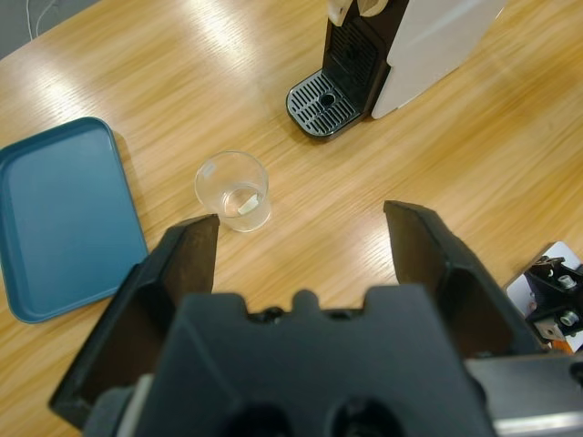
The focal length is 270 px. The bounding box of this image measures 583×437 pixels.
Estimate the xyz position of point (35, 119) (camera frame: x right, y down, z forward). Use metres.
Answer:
(-0.362, -0.161, 0.362)

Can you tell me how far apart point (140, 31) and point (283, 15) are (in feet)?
0.699

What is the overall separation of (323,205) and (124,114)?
29.9 cm

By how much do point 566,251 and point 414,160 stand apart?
0.222 m

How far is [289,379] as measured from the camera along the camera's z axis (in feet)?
0.145

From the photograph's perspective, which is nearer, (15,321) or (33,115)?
(15,321)

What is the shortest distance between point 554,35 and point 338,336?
2.114 feet

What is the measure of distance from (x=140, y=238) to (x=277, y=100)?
257 mm

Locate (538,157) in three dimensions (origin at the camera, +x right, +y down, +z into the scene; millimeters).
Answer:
(335, -110, 370)

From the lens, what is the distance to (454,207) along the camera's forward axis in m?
0.353

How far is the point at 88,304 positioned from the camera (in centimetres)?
31.6

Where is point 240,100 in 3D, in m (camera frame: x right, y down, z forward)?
(-0.079, -0.188, 0.375)

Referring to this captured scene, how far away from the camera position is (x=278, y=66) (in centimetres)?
38.7

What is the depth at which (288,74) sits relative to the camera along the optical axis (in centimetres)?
38.5

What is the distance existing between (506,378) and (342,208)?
0.309m

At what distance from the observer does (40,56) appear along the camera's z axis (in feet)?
1.251

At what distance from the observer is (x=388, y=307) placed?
0.180 ft

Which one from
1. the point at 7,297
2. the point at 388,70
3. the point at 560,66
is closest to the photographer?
the point at 388,70

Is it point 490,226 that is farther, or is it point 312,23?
point 312,23

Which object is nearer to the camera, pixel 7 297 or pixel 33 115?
pixel 7 297

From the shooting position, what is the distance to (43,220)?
0.336 metres

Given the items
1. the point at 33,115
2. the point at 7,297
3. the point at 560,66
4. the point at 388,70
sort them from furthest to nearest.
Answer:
the point at 560,66, the point at 33,115, the point at 7,297, the point at 388,70

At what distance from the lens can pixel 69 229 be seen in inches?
13.17
